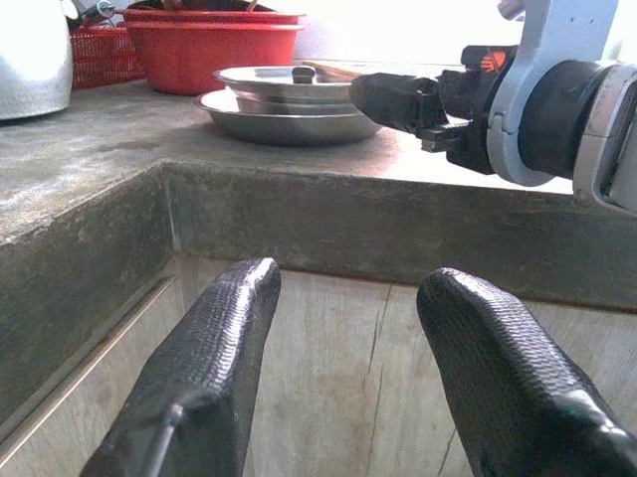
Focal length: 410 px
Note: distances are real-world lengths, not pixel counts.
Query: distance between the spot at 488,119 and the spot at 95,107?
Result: 47.0 centimeters
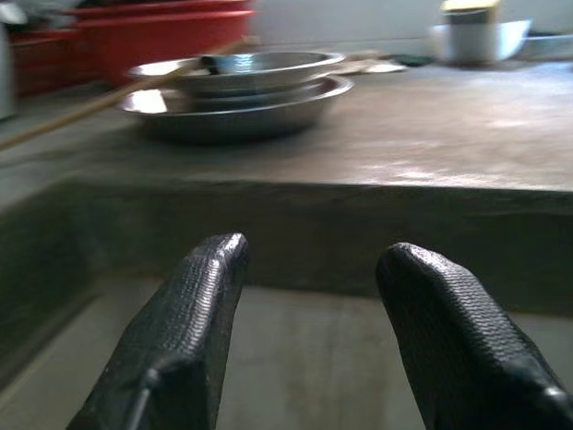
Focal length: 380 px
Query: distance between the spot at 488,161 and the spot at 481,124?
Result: 8.7 centimeters
